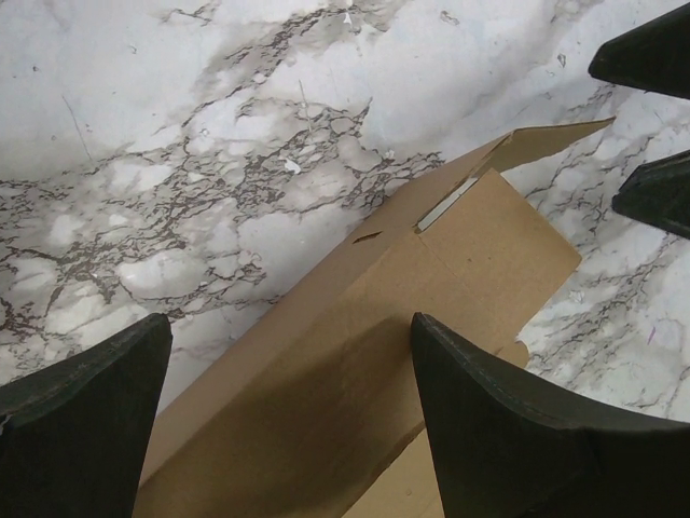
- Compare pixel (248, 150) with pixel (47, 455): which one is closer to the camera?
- pixel (47, 455)
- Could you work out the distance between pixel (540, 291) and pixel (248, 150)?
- 0.149 m
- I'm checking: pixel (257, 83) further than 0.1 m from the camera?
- yep
